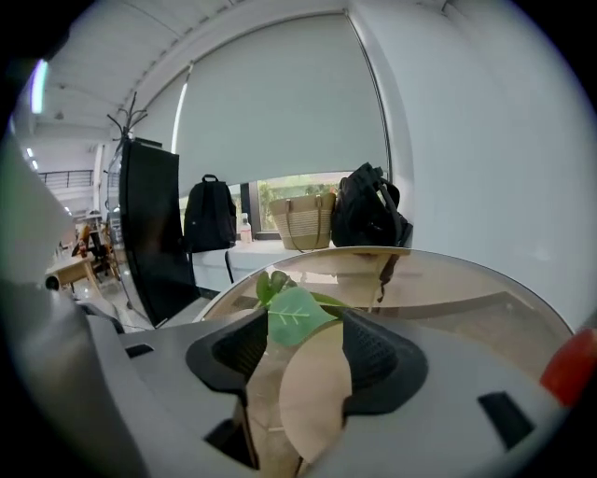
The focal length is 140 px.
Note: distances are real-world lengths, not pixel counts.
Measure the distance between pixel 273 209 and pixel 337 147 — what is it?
50.4 centimetres

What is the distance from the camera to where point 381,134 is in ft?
2.10

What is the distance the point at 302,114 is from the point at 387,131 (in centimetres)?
51.7

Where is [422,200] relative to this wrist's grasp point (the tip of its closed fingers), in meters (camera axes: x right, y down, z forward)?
(0.518, -0.226, 0.379)

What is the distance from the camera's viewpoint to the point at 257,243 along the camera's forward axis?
0.90 m

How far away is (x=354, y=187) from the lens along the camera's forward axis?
461 mm

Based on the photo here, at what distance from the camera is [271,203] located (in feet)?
2.36

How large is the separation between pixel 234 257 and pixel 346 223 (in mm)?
612

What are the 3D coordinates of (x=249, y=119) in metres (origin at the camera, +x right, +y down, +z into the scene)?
(-0.365, -0.837, 0.761)

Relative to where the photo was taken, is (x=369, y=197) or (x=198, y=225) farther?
(x=198, y=225)

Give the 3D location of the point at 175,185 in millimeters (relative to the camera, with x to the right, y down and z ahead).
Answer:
(-860, -376, 731)

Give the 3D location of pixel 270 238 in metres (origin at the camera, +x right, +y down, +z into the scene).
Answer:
(-0.231, -0.015, 0.988)

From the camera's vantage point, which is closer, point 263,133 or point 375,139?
point 375,139

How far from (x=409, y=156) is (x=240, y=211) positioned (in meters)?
1.05

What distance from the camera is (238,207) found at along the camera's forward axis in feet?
3.13

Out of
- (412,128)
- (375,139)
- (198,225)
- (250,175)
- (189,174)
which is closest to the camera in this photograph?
(412,128)

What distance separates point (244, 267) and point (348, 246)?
55.3cm

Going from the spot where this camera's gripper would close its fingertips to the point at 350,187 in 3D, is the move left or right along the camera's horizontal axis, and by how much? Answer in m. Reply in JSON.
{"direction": "right", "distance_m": 0.181}

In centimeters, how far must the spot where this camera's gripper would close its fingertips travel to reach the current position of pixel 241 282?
13.9

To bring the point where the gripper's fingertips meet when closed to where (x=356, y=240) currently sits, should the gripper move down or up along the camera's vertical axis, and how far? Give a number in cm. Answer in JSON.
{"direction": "up", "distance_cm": 5.4}

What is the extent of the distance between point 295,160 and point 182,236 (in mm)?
856

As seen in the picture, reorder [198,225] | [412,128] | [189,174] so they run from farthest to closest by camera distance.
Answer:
[189,174] > [198,225] > [412,128]

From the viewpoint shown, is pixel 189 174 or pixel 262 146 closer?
pixel 262 146

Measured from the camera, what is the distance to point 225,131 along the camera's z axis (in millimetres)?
812

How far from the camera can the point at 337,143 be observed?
70.2 cm

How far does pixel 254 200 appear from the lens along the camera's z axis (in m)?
0.97

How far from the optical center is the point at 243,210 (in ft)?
3.11
